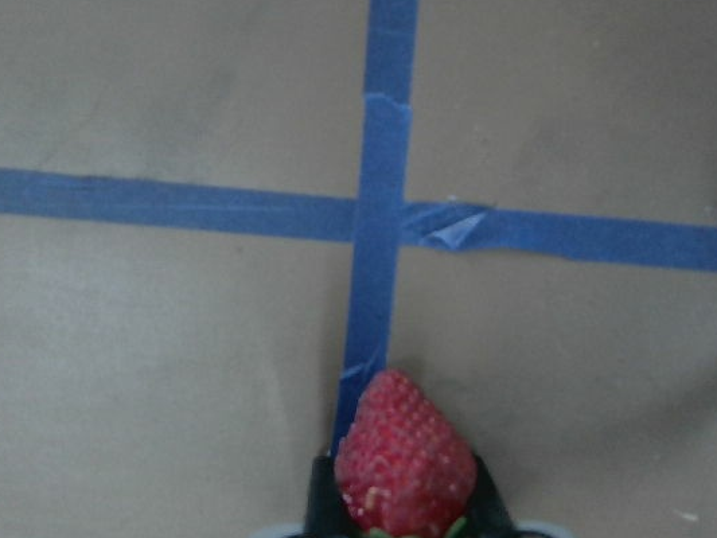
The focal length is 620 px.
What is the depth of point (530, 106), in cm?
13.2
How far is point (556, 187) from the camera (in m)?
0.136
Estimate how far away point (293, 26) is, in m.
0.129
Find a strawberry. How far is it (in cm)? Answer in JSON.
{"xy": [404, 466], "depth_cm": 12.2}
